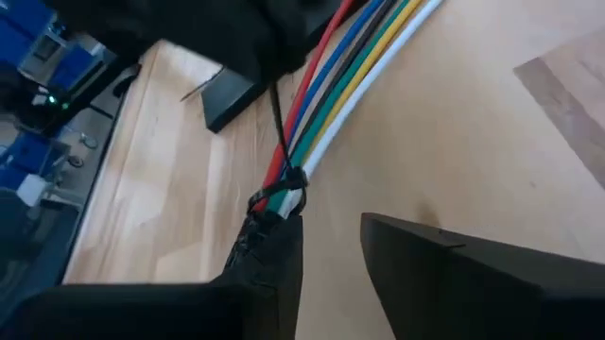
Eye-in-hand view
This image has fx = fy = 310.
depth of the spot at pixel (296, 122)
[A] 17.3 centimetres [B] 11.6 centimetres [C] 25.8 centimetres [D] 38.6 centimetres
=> [A]
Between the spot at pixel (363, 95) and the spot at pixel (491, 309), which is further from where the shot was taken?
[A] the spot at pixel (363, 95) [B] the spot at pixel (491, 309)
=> [A]
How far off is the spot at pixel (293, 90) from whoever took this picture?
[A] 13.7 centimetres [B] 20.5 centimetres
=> [B]
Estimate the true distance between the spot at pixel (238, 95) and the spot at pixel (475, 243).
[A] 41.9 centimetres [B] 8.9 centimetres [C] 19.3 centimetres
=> [C]
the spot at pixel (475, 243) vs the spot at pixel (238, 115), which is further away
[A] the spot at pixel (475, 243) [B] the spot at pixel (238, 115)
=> [B]
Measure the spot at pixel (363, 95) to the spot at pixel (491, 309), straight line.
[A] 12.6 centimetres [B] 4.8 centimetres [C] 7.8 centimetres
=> [A]
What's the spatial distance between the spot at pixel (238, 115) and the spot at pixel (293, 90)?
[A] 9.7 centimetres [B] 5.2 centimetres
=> [B]
